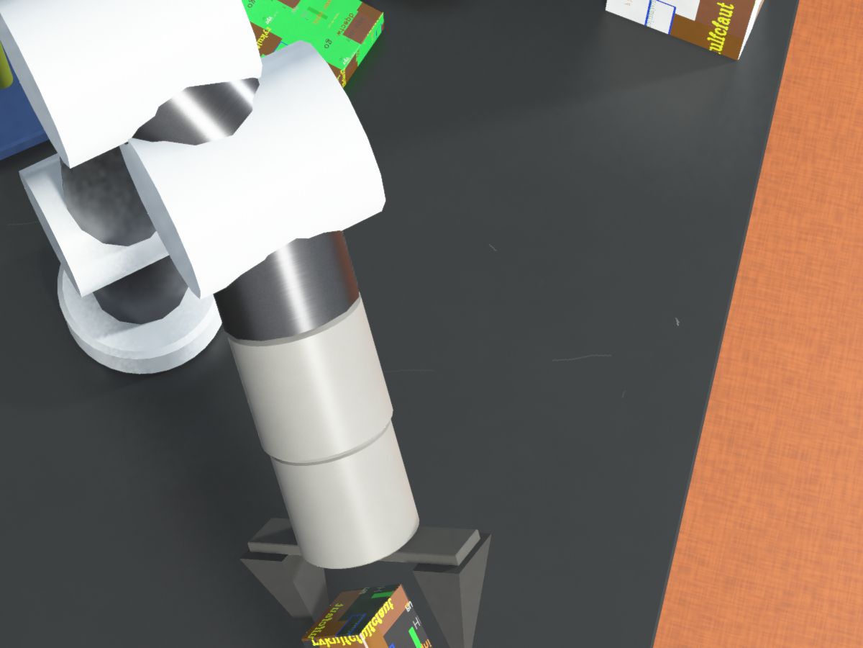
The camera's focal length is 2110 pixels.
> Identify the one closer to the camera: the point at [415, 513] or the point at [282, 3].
point at [415, 513]
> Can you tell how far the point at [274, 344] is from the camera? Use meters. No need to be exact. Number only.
1.0
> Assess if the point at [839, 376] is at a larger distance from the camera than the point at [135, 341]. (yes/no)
Yes
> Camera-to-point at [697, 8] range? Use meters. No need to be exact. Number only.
1.5
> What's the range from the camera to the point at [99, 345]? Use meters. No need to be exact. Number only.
1.4
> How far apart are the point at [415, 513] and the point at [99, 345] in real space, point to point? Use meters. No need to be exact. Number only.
0.4
